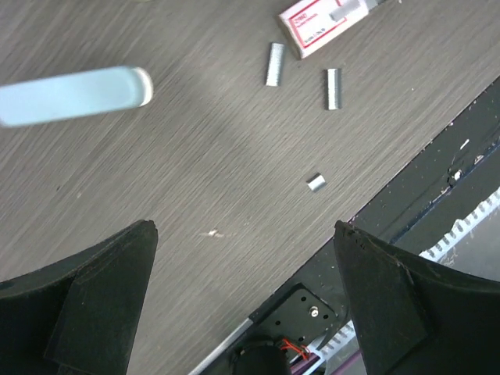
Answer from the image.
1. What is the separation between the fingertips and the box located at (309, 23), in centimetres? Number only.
18.9
